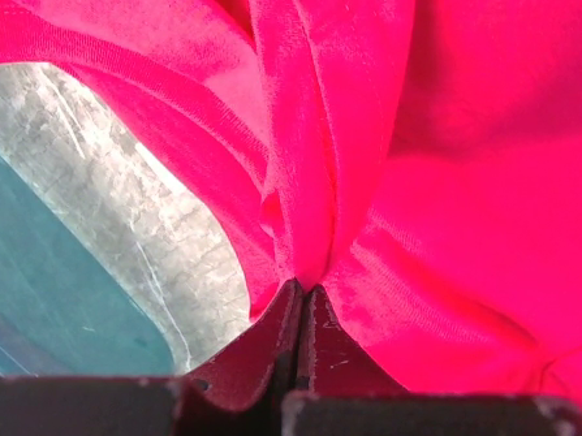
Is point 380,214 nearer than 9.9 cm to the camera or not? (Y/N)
N
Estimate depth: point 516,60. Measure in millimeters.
145 mm
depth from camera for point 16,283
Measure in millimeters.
329 mm
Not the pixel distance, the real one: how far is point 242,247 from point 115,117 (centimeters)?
7.7 cm
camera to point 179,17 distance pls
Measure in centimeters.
14.1 cm
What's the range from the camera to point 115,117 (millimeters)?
222 mm
